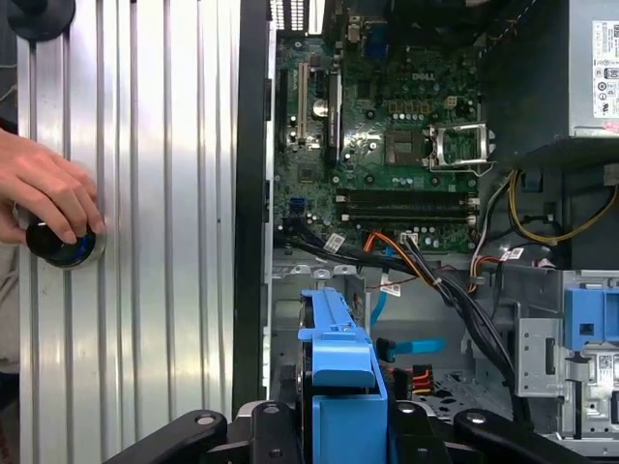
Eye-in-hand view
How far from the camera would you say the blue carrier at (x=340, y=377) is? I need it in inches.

4.3 inches.

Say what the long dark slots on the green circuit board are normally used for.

Holding memory modules

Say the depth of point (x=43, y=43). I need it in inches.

17.8 inches.

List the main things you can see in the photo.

There is an open computer case with a green circuit board, cables and a metal power supply box, plus a ridged silver panel, a hand on a round knob, and a blue part at the gripper.

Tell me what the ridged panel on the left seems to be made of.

It seems to be made of shiny, silver-coloured metal.

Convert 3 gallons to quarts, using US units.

Three US gallons is 12 quarts.

